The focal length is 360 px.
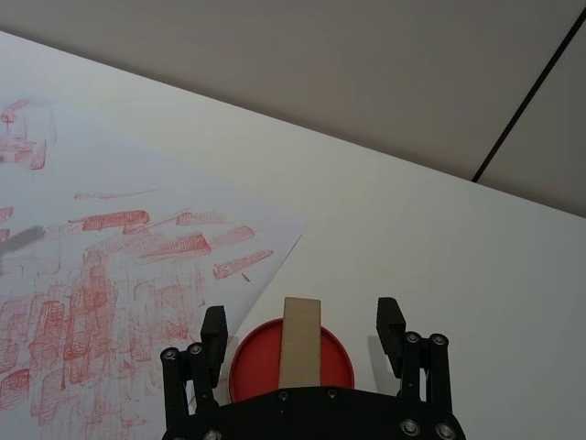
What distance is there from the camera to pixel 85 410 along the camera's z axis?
18.0cm

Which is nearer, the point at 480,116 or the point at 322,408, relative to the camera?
the point at 322,408

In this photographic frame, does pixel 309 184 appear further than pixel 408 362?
Yes

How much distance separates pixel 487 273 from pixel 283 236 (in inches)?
5.74

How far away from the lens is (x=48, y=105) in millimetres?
314

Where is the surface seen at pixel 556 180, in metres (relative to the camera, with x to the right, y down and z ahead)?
(0.207, -0.032, 0.281)

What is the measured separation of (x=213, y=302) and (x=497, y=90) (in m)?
0.24

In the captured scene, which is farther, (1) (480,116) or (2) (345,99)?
(2) (345,99)

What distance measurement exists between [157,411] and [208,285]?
0.07 meters

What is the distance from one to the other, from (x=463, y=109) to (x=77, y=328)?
0.985ft

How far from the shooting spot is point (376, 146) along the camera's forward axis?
325 millimetres

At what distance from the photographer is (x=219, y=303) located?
0.731 ft

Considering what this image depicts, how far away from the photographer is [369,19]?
25.5 cm

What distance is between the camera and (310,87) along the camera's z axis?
311 millimetres

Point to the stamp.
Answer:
[301,352]

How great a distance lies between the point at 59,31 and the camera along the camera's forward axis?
1.215 ft

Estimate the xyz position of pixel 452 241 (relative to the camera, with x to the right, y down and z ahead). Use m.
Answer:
(0.118, 0.016, 0.266)

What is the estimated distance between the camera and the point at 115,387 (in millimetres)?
188
